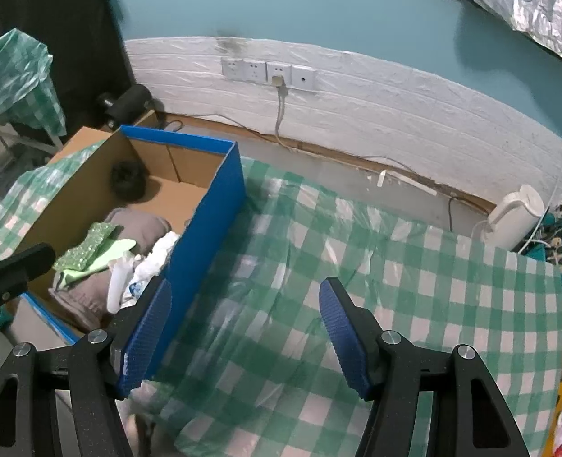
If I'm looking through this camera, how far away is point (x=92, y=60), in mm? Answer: 750 millimetres
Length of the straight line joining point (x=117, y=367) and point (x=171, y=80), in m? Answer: 1.176 metres
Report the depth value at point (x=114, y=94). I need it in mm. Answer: 937 millimetres
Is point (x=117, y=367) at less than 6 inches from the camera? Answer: yes
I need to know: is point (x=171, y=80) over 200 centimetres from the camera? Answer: no
